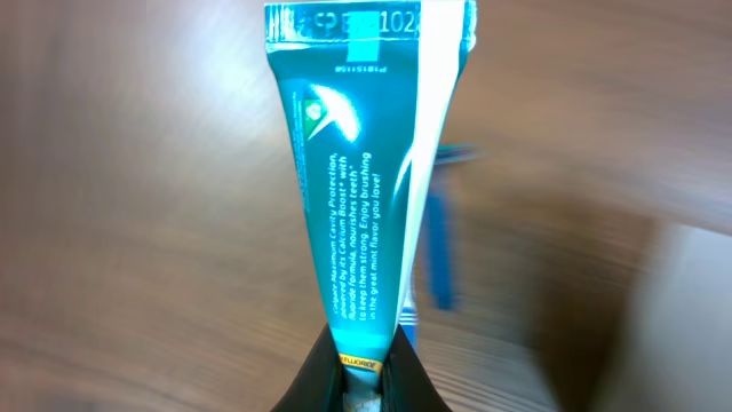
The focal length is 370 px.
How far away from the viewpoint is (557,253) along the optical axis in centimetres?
25.6

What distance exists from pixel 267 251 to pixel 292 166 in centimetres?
6.2

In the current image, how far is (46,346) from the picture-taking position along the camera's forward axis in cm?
27.8

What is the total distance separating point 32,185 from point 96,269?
0.072 meters

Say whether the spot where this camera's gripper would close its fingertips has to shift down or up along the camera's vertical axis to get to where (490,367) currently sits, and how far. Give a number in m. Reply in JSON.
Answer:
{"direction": "down", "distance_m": 0.085}

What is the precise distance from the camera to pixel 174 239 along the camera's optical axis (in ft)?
0.858

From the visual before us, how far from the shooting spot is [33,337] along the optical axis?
0.277 metres

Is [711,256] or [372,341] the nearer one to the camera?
[372,341]

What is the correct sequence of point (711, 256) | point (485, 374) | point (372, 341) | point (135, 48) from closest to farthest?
point (372, 341)
point (711, 256)
point (135, 48)
point (485, 374)

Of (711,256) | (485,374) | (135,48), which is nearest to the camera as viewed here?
(711,256)

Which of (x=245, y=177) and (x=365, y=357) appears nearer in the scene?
(x=365, y=357)

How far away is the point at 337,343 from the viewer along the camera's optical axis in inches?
2.75

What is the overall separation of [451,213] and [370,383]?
19.1 centimetres

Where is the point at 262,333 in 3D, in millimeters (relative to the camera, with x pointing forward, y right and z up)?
(272, -76, -93)

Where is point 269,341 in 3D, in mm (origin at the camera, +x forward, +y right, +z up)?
(273, -72, -99)

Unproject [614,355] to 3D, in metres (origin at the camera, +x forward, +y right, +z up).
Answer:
(0.267, 0.181, -0.108)

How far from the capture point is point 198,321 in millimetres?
272

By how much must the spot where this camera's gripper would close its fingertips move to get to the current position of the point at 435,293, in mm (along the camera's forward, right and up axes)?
(168, 50, -28)

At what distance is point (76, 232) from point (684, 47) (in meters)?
0.427

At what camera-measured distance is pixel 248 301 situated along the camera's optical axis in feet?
0.879

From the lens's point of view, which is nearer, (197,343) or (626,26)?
(626,26)

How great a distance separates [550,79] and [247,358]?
0.943 ft

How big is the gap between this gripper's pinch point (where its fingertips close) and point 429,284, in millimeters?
175

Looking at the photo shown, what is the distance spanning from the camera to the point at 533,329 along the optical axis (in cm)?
26.6

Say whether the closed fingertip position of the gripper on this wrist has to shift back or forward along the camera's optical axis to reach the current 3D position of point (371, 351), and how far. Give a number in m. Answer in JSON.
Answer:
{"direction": "back", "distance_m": 0.025}

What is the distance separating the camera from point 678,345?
0.235 metres

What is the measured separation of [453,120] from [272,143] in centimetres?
12.1
